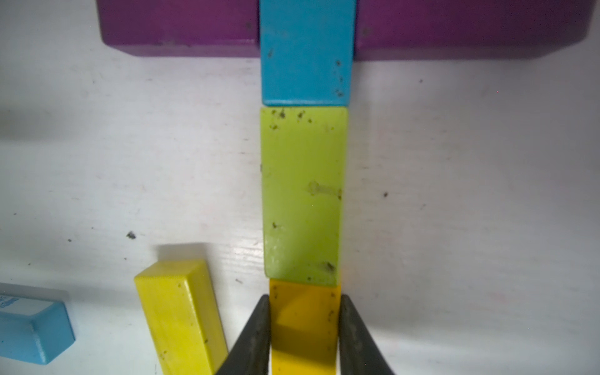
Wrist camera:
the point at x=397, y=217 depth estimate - 8.7 cm
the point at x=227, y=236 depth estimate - 10.1 cm
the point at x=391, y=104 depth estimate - 7.8 cm
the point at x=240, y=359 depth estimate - 6.2 cm
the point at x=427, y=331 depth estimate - 9.5 cm
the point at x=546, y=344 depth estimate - 8.8 cm
